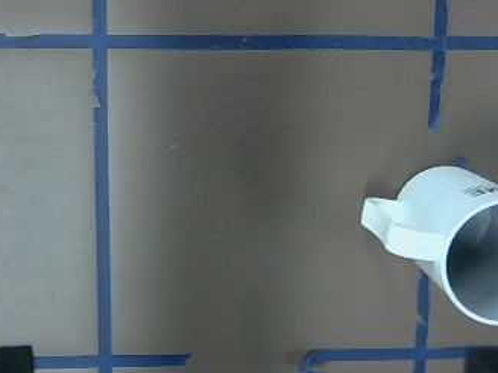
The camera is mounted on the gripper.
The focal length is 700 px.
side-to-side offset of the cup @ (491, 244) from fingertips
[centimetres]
right: 20.4
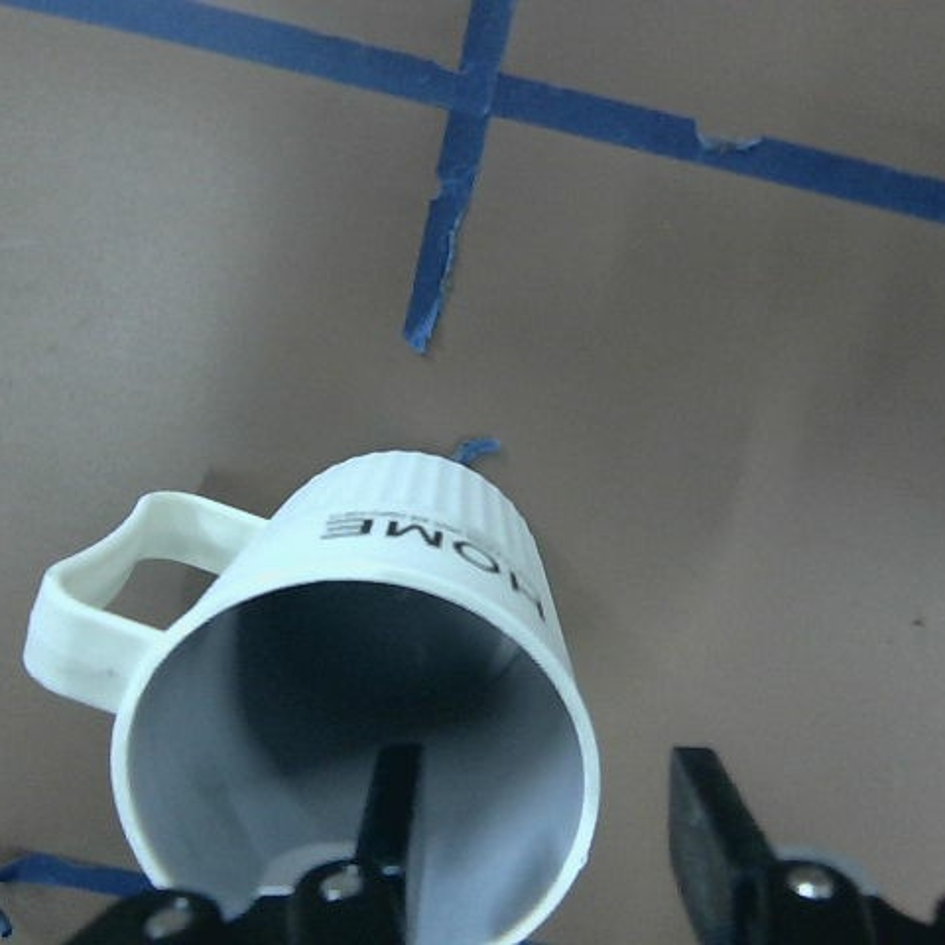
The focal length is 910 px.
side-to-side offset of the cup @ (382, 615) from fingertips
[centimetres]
left: 3.8
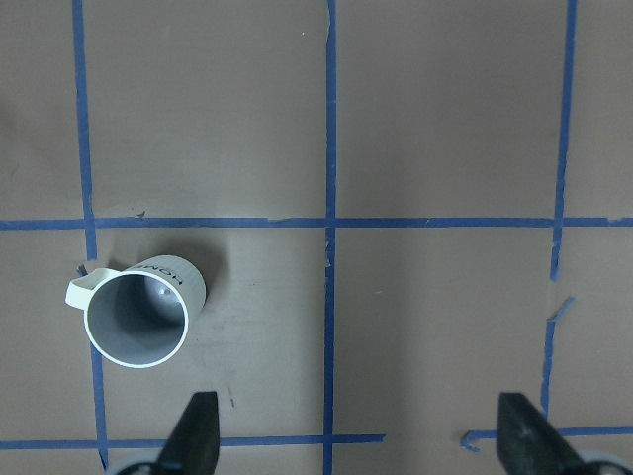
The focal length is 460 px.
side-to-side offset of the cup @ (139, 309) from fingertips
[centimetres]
left: 19.6
